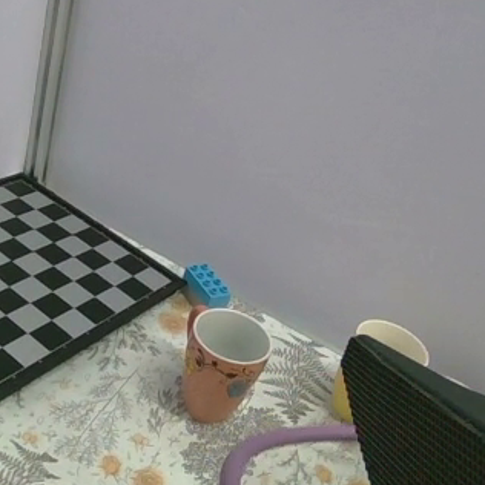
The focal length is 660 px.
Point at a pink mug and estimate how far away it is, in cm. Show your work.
Position in the image: (230, 346)
Edges: (221, 420), (232, 310)
Size in the image = sqrt((232 - 221)^2 + (420 - 310)^2) = 111 px
Real size: about 11.4 cm
Distance from the camera = focal length * real size / size in the image = 660 * 11.4 / 111 = 67.8 cm
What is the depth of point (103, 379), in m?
0.710
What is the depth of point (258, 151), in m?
0.864
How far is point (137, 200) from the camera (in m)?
0.993
